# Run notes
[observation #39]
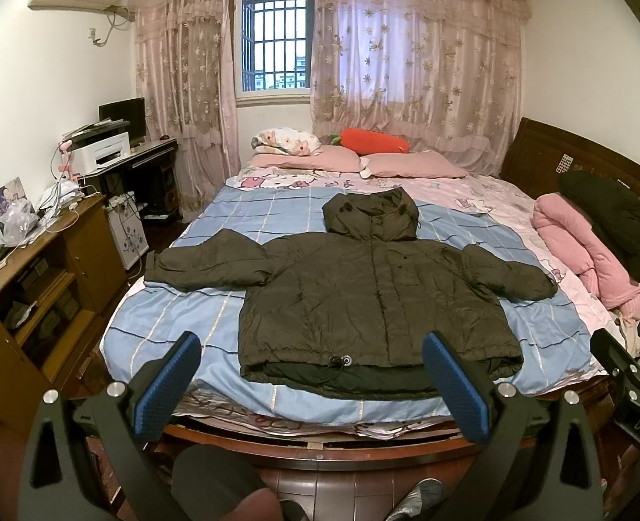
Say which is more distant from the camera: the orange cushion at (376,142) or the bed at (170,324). the orange cushion
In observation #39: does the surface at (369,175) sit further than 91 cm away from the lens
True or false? true
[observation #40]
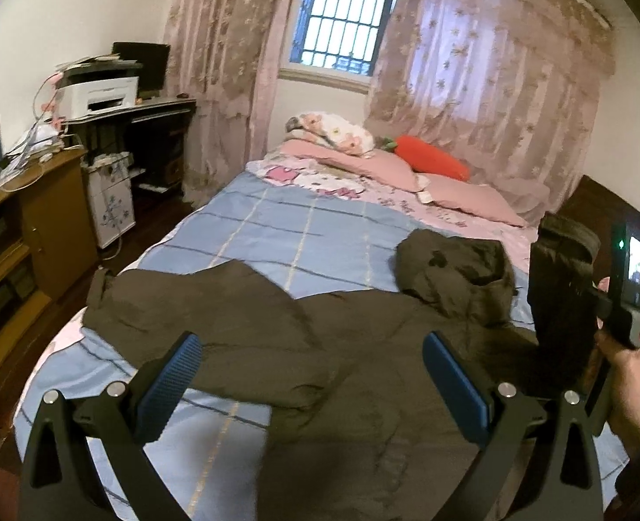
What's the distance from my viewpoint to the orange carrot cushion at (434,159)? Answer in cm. around 134.2 cm
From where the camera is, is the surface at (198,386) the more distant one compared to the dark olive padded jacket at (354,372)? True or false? false
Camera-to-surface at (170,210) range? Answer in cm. around 154.1 cm
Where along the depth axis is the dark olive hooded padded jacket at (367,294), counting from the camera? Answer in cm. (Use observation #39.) around 62.7 cm
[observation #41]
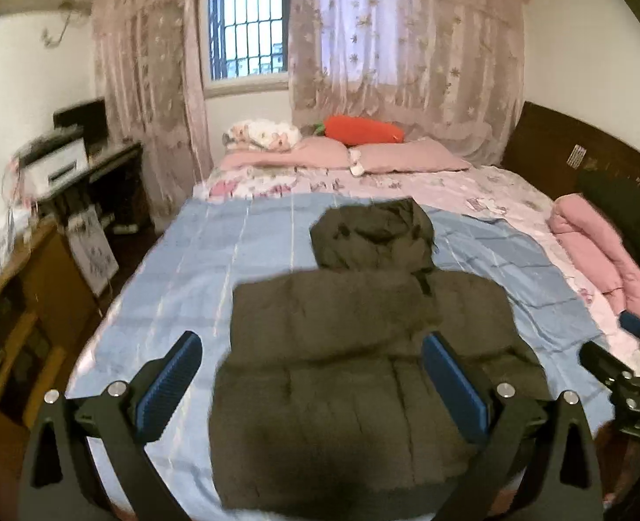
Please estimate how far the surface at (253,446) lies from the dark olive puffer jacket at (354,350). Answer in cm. around 22.4 cm
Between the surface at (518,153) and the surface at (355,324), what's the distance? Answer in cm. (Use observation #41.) around 194.0 cm
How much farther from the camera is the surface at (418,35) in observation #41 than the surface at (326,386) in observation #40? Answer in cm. 82.5 cm
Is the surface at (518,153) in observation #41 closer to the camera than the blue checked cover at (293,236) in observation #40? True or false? false
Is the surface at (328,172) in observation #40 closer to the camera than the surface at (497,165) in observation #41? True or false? true
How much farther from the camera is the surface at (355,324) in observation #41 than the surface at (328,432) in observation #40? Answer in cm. 18.6 cm
